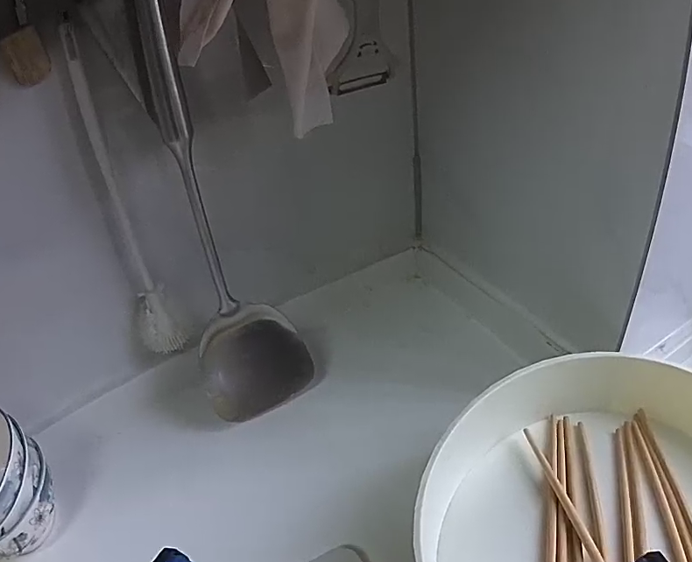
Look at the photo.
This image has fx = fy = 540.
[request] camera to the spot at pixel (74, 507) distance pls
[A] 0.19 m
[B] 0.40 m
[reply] [B]
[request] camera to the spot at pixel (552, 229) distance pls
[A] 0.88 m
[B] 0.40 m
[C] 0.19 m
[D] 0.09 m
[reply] [B]
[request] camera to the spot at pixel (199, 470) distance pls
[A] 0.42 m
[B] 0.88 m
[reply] [A]
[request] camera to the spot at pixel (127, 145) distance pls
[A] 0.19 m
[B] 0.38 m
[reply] [B]
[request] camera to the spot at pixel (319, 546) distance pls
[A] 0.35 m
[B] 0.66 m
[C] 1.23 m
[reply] [A]
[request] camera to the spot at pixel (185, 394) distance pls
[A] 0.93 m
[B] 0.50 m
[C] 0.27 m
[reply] [B]
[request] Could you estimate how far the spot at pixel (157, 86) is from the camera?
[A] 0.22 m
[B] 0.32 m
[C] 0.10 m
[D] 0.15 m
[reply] [B]
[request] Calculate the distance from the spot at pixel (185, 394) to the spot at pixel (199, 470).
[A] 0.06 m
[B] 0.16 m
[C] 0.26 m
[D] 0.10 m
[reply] [D]
